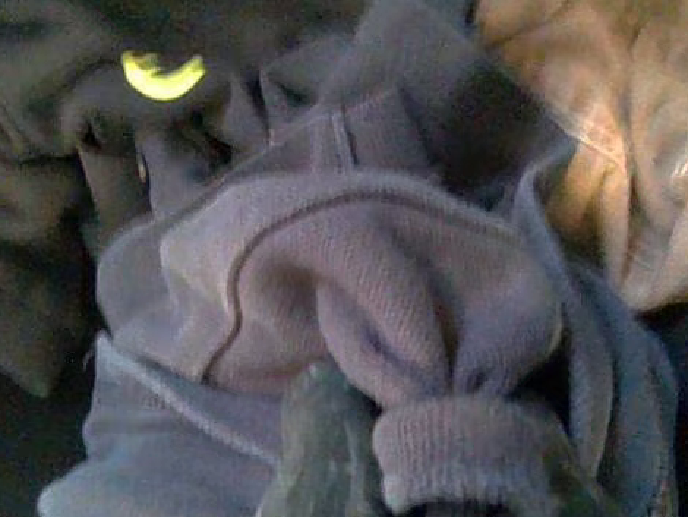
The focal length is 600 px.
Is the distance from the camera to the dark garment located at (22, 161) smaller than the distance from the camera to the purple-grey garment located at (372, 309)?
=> No.
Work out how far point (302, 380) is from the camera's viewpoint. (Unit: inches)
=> Around 3.2 inches.
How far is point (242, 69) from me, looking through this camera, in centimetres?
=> Around 16.7 centimetres.
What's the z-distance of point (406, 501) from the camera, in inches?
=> Around 2.3 inches.
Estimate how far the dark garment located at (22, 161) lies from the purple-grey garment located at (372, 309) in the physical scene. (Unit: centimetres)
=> Around 14.1 centimetres.
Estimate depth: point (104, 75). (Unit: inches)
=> Around 6.4 inches.
